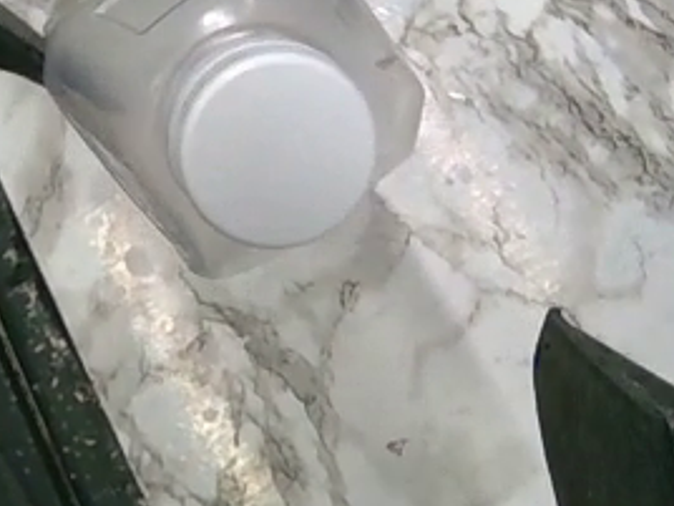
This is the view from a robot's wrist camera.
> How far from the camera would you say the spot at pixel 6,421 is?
about 0.459 metres
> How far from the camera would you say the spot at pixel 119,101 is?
about 0.221 metres
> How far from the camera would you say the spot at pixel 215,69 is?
about 0.183 metres
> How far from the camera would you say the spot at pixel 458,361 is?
about 0.422 metres
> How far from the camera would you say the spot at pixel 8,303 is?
about 0.489 metres
